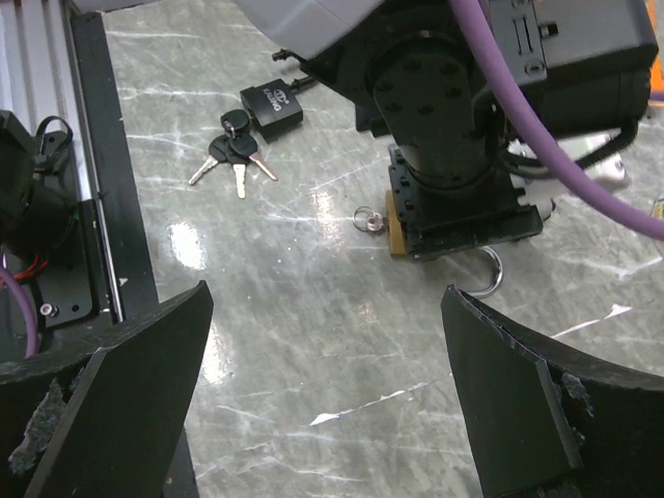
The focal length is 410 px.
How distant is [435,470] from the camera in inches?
13.55

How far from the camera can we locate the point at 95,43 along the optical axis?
0.47 m

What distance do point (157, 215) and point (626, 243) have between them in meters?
0.47

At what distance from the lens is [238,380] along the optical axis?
360 millimetres

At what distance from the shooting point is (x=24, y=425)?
6.3 cm

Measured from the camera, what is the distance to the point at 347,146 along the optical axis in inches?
17.12

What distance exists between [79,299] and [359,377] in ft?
0.86

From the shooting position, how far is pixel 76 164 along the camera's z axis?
1.362ft

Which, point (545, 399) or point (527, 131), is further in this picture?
point (527, 131)

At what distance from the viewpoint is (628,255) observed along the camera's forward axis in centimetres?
41.0

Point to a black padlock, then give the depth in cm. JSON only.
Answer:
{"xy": [272, 107], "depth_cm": 41.4}

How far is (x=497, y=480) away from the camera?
9.7cm

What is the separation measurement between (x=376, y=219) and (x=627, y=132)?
240 millimetres

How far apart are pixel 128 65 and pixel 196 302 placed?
0.43m

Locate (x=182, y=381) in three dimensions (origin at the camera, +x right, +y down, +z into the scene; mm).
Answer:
(-48, 41, 123)

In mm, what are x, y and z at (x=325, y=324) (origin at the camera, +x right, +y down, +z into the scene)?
(-13, 72, 378)

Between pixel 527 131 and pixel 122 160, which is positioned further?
pixel 122 160

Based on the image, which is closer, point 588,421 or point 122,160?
point 588,421
